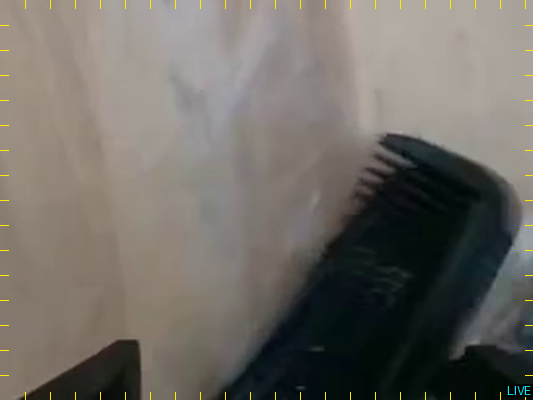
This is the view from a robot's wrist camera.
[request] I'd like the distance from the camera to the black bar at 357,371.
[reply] about 0.12 meters
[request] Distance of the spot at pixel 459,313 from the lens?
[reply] about 0.12 meters
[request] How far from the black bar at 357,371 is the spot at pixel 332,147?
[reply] about 0.05 meters
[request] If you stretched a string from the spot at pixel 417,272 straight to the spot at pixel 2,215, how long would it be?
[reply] about 0.09 meters
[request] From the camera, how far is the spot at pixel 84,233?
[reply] about 0.13 meters
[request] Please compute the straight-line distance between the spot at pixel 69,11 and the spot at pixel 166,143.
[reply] about 0.04 meters
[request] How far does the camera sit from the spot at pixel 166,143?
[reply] about 0.13 meters
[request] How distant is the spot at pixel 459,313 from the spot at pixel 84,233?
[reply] about 0.08 meters
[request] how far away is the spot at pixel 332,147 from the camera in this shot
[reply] about 0.13 meters
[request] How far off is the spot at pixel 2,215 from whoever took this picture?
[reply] about 0.13 meters
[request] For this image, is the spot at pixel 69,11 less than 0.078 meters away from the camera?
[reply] no
